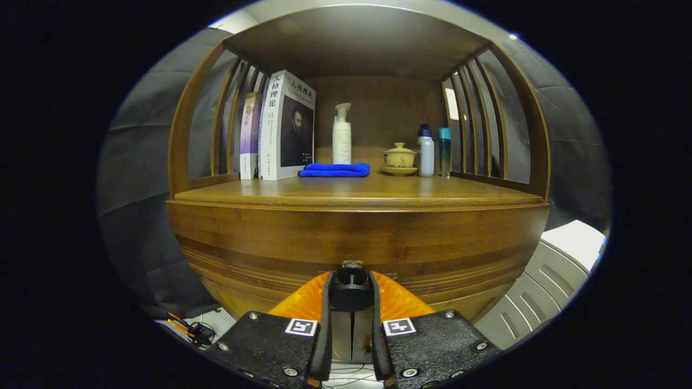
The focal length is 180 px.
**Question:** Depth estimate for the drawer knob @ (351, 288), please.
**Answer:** 11.4 centimeters

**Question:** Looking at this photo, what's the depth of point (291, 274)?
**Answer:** 16.4 centimeters

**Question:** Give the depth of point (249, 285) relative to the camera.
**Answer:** 17.1 centimeters

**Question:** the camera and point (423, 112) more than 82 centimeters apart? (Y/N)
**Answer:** N

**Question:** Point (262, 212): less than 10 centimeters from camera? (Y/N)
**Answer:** N

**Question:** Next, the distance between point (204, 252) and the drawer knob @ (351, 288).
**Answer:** 20.6 centimeters

